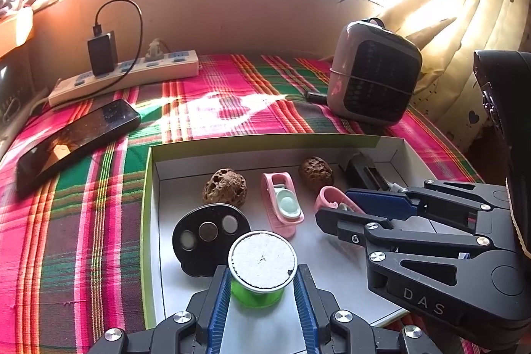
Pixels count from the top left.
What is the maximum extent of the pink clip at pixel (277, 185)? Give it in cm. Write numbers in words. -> five centimetres
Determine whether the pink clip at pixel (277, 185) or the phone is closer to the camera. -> the pink clip
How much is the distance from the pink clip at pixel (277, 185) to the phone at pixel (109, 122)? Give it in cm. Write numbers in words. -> nineteen centimetres
